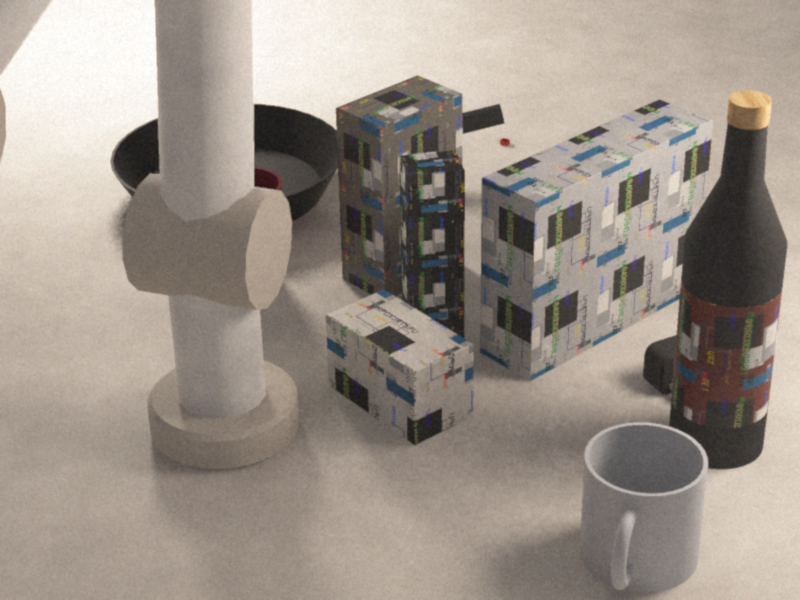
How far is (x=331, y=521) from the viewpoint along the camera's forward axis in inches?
49.59

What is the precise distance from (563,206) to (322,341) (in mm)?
262

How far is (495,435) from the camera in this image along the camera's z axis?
4.430 feet

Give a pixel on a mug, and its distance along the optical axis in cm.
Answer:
[637,523], 115.3 cm

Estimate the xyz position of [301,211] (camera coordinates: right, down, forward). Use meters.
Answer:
(-0.099, -0.089, 1.663)

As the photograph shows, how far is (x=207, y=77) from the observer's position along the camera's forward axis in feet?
3.888

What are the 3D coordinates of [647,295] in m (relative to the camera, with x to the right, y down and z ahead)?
(0.222, -0.004, 1.486)

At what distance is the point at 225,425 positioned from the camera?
1.308m

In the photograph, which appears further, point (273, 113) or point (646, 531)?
point (273, 113)

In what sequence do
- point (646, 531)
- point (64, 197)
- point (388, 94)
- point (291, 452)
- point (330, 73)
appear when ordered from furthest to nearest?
point (330, 73), point (64, 197), point (388, 94), point (291, 452), point (646, 531)

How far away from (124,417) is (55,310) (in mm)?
193

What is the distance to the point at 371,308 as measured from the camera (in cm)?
138.4

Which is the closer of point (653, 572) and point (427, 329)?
point (653, 572)

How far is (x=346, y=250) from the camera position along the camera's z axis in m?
1.544

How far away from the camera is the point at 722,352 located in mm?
1250

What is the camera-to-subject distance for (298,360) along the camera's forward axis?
1450 mm

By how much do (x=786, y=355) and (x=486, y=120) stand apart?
0.433 metres

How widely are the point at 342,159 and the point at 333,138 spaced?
0.246m
